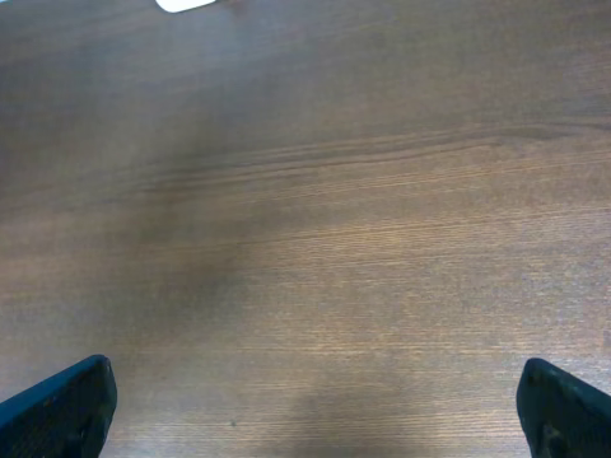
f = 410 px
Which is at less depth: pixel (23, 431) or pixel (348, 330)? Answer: pixel (23, 431)
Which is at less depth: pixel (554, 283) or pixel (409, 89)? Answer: pixel (554, 283)
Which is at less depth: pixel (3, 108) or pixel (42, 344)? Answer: pixel (42, 344)
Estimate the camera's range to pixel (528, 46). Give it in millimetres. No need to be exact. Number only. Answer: 404
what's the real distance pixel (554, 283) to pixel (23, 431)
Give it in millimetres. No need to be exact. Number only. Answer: 352
